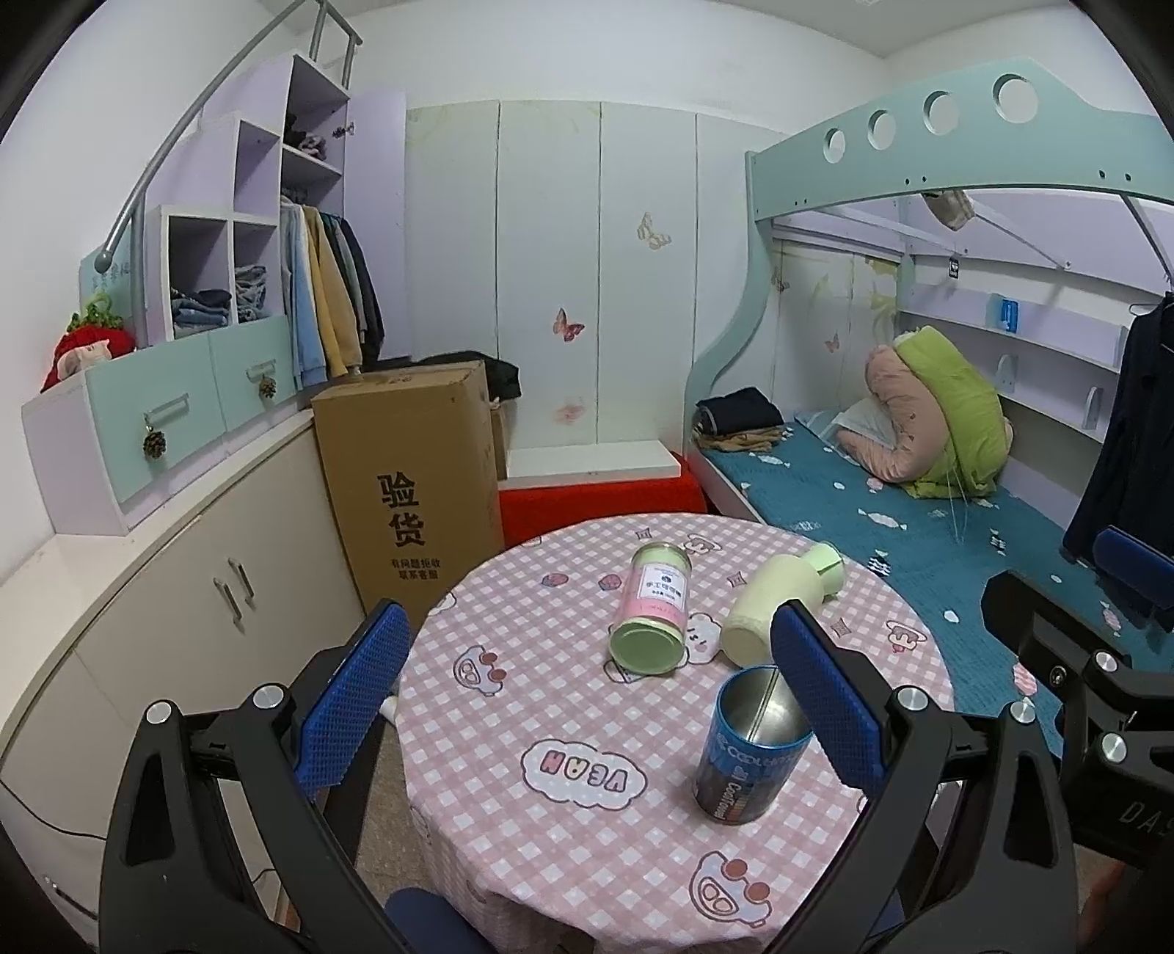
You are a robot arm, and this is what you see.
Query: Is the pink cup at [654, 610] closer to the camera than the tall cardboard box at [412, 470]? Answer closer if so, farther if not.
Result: closer
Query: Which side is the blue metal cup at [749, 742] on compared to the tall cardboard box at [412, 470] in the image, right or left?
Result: right
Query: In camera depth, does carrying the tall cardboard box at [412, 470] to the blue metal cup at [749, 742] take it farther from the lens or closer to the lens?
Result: closer
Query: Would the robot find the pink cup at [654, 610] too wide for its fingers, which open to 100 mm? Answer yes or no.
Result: No.
